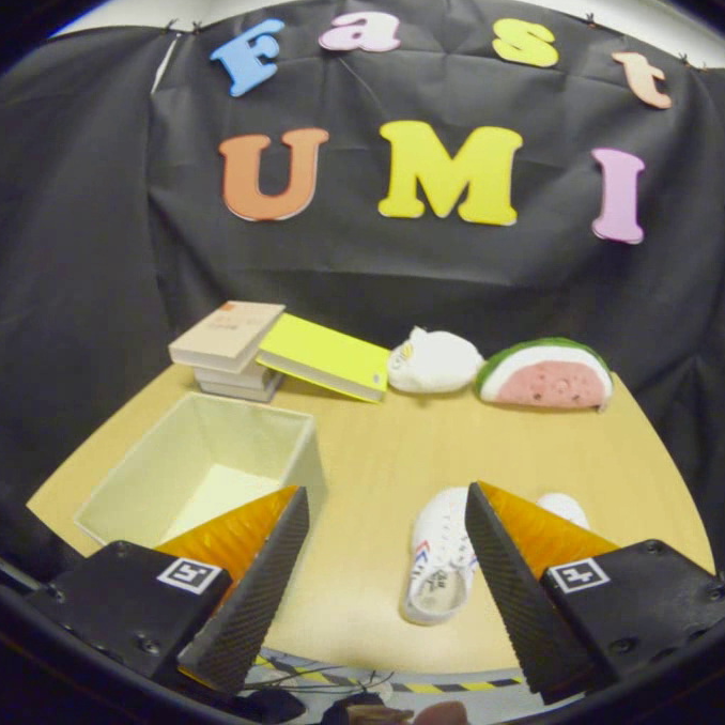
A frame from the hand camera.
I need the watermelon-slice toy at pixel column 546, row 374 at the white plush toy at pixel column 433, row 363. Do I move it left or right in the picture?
left
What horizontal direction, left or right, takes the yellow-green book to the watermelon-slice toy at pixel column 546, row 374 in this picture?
right
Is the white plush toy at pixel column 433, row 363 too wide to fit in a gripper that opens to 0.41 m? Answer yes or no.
no
